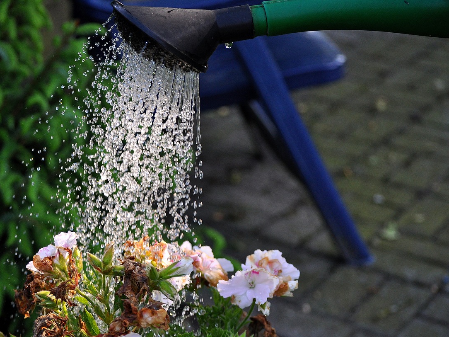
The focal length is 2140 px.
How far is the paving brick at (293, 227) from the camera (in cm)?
382.8
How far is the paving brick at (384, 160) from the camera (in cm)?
441.5
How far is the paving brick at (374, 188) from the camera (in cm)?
411.5
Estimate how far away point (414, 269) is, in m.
3.402
